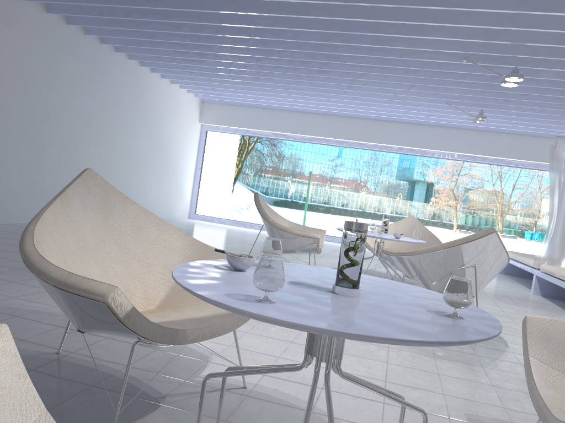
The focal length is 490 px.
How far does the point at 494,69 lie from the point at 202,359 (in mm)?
4876

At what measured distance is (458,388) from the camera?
2.25 meters

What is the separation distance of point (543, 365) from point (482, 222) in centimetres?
959

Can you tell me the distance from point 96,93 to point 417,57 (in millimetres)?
4269

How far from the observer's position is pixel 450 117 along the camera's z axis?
827 cm

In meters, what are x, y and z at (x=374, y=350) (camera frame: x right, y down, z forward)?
(0.50, 0.75, 2.65)

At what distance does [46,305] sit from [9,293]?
29 cm

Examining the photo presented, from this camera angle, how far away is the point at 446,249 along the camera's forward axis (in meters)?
3.37

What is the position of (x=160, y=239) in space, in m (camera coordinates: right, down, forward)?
(-0.51, 0.12, 2.05)

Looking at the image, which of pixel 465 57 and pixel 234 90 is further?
pixel 234 90

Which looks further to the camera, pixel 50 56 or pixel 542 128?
pixel 542 128

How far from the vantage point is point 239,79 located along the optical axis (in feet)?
25.2

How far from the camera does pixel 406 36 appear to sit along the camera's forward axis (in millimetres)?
4717

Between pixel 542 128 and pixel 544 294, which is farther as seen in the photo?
pixel 542 128

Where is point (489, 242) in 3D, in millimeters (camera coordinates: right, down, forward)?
(1416, 213, 3345)

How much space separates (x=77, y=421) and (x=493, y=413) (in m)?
1.58

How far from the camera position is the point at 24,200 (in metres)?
5.74

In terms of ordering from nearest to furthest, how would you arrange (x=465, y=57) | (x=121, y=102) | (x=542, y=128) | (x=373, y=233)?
1. (x=373, y=233)
2. (x=465, y=57)
3. (x=121, y=102)
4. (x=542, y=128)

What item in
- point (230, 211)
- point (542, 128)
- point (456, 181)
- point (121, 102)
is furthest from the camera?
point (230, 211)

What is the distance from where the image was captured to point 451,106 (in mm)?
7101

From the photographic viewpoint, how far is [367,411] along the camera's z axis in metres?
1.84

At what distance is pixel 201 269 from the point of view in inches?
51.0

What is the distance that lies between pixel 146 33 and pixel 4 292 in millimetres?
4309
